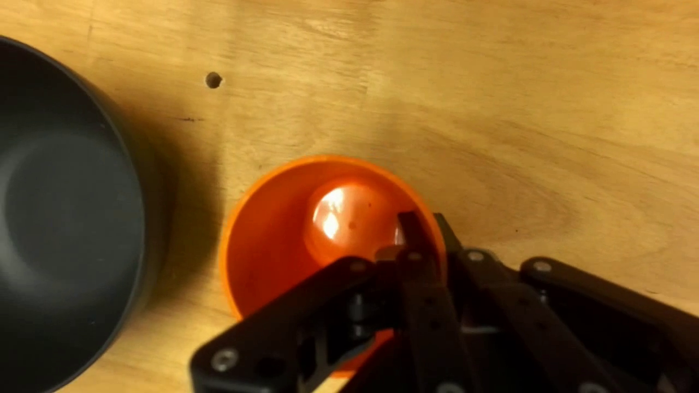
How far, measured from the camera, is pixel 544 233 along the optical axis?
0.730 ft

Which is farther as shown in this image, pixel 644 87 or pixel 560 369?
pixel 644 87

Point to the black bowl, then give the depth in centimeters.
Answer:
(71,213), 24.6 centimeters

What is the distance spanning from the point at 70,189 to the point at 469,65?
0.811 feet

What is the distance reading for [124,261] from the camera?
0.245m

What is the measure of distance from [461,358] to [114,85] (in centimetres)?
25.3

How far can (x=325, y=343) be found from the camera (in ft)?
0.356

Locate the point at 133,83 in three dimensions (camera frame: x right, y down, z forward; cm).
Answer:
(-13.1, -6.9, 24.1)

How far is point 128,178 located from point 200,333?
103 millimetres

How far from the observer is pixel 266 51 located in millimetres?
232

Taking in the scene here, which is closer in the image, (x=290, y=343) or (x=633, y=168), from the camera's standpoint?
(x=290, y=343)

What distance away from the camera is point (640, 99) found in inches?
8.43

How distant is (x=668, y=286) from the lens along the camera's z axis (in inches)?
8.57

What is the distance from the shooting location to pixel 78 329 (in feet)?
0.770

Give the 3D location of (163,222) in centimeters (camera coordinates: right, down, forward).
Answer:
(-9.5, 1.2, 20.3)

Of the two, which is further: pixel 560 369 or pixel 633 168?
pixel 633 168

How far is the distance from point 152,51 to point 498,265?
228mm

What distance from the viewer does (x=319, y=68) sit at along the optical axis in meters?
0.230

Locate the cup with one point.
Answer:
[268, 240]
